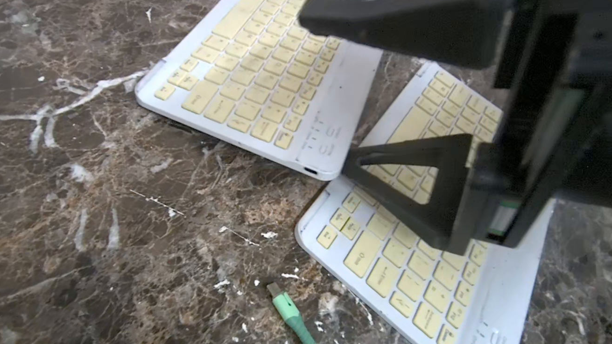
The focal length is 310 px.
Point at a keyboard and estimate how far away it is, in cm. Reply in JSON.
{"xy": [262, 84], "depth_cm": 24.1}
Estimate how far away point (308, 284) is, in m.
0.19
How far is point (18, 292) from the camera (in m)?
0.15
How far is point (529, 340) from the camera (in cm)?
20.4
